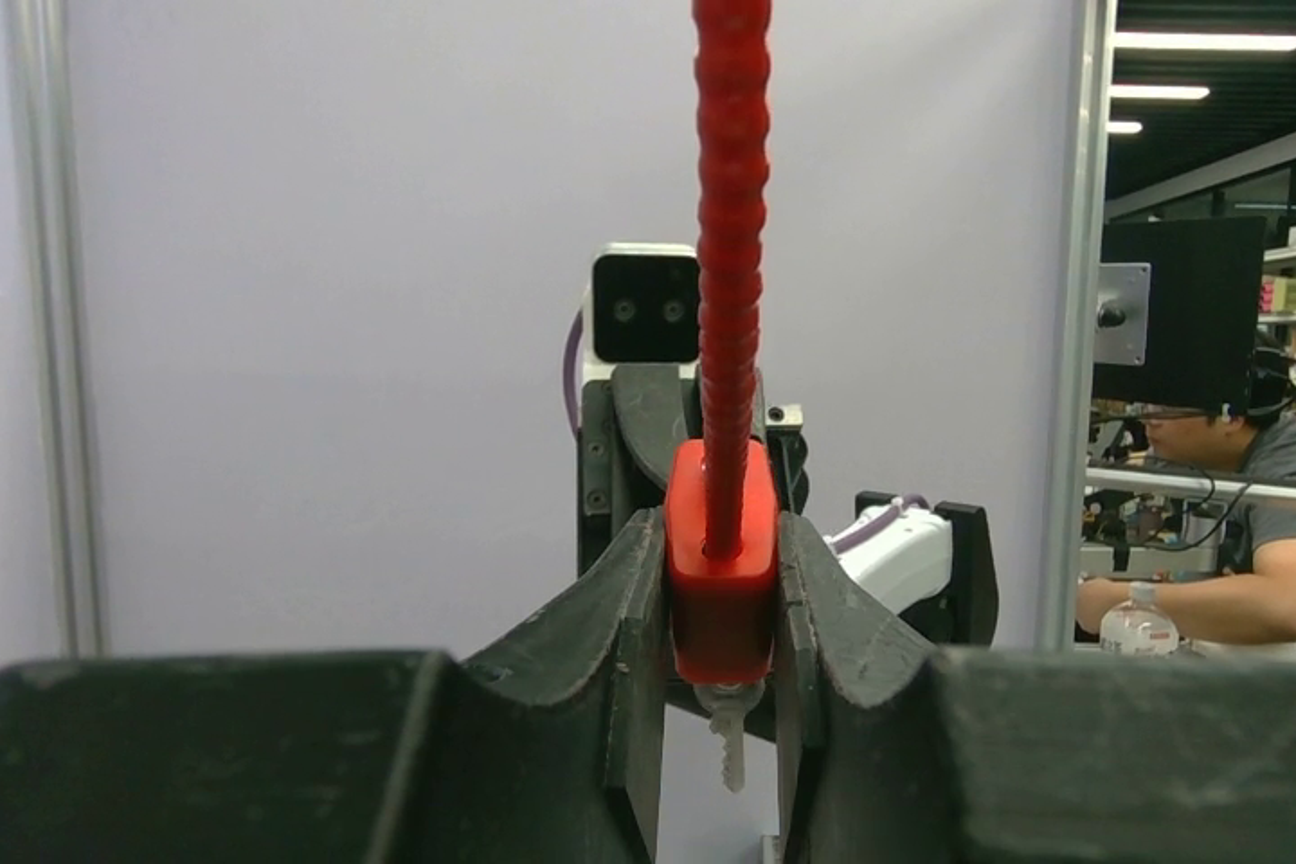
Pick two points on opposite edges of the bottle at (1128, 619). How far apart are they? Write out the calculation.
Real size: about 8.4 cm
Opposite edges: (1102, 619), (1170, 619)
Apparent size = 1170 - 1102 = 68 px
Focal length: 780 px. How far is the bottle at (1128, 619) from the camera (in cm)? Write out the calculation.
Distance = focal length * real size / apparent size = 780 * 8.4 / 68 = 96.4 cm
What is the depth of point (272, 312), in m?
0.781
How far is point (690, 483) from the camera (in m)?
0.136
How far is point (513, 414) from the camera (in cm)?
79.0
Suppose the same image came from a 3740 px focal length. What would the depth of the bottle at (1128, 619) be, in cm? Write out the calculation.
Distance = focal length * real size / apparent size = 3740 * 8.4 / 68 = 462.0 cm
